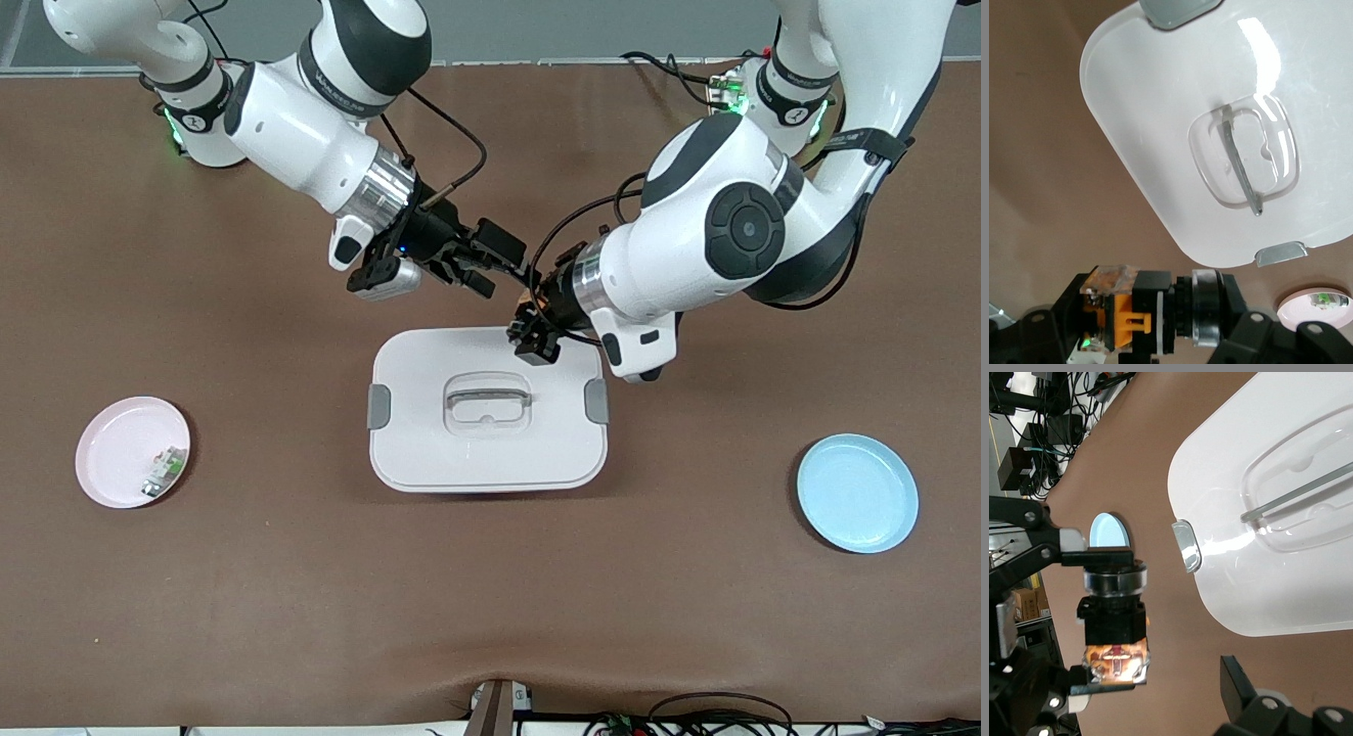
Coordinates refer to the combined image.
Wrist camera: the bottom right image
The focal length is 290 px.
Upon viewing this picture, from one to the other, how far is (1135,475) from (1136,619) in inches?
20.98

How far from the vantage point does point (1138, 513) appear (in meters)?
0.688

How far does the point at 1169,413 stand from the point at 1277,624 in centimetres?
44.8

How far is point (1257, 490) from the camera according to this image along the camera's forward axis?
0.957ft

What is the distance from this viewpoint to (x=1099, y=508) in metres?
0.815

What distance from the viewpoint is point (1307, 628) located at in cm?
27.8

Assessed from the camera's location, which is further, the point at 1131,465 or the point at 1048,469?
the point at 1048,469

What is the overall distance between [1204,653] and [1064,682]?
41.9 centimetres

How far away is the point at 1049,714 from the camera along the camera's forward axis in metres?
0.203

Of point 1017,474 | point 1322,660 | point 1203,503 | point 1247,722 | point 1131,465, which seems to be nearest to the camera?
point 1247,722

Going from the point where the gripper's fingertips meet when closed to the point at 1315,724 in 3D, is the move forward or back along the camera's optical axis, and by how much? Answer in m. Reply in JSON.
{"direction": "back", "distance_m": 0.065}

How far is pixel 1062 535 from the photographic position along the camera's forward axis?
0.613 feet

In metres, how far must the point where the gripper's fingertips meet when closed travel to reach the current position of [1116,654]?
0.040

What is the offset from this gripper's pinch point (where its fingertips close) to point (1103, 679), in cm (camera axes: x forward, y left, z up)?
(3.9, 2.6, -2.7)

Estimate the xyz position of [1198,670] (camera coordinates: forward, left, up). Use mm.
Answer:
(607, -56, -240)

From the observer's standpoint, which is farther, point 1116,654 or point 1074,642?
point 1074,642

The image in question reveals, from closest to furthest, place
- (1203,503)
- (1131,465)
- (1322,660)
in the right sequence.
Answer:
(1203,503) → (1322,660) → (1131,465)

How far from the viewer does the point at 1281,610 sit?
0.292 metres

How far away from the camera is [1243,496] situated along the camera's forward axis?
0.303 metres

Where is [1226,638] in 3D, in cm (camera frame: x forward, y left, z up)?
(54.0, -10.1, -15.4)

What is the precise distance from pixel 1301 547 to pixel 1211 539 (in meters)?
0.099

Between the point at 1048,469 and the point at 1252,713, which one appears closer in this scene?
the point at 1252,713

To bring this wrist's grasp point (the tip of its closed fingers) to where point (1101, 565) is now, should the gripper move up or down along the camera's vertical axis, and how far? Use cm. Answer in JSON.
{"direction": "up", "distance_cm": 5.3}

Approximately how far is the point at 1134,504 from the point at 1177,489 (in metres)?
0.347

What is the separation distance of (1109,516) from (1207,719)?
0.519 metres

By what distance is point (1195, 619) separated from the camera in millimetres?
594

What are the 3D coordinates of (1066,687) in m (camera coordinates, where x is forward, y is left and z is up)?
(0.208, 0.076, -0.097)
